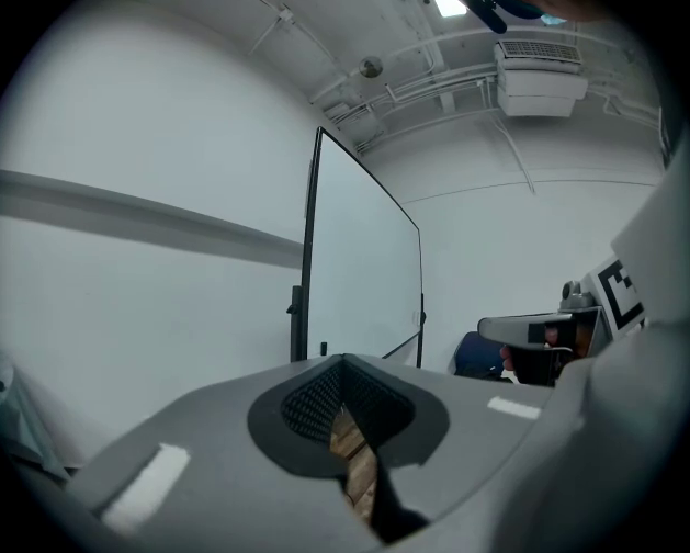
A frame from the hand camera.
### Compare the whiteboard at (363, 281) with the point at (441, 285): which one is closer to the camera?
whiteboard at (363, 281)

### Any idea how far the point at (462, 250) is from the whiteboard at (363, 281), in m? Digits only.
1.33

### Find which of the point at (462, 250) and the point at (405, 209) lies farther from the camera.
point at (405, 209)

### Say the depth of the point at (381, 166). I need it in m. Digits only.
1.95

